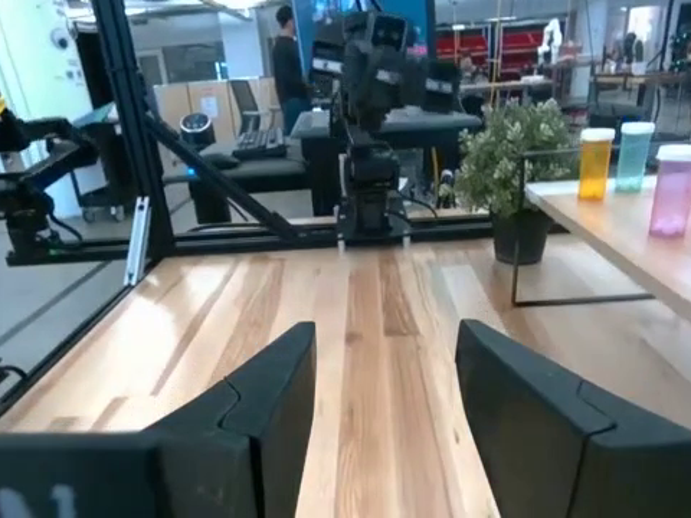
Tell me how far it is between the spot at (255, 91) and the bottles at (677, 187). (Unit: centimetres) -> 482.6 centimetres.
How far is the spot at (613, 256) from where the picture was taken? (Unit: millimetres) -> 323 millimetres.
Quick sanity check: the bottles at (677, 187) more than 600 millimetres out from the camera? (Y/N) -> N.
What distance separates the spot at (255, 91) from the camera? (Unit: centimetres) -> 471.3 centimetres.
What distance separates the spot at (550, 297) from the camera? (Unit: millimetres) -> 568 millimetres.
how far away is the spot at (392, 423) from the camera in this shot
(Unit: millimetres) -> 385 millimetres.
